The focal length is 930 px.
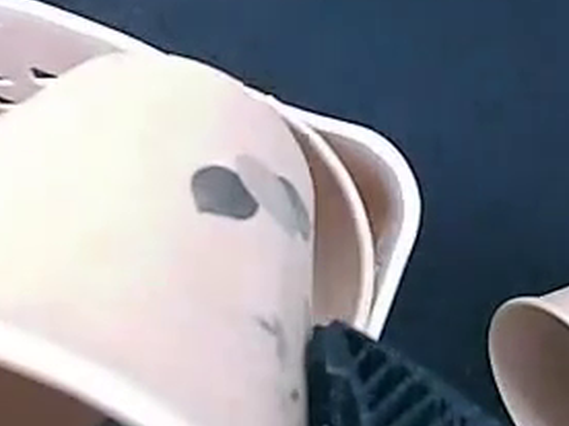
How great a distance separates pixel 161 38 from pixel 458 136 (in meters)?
0.116

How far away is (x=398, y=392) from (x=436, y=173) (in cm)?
23.9

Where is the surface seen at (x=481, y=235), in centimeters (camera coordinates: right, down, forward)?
(7.3, 0.8, 34.2)

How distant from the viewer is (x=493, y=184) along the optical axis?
0.346 meters

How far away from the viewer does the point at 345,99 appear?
348 mm

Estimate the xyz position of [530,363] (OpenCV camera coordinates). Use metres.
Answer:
(0.087, 0.053, 0.326)

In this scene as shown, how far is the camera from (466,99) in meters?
0.352

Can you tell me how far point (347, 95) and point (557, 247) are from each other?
0.097 m

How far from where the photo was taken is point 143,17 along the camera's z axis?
34.9 cm

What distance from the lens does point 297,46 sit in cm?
35.1

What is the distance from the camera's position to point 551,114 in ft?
1.159

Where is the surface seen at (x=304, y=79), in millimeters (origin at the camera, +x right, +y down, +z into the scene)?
(7, -50, 349)

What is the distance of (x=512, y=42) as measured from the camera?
14.09 inches

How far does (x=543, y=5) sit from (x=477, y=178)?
0.077 metres

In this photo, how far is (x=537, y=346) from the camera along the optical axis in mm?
328

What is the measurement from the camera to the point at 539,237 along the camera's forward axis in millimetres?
343
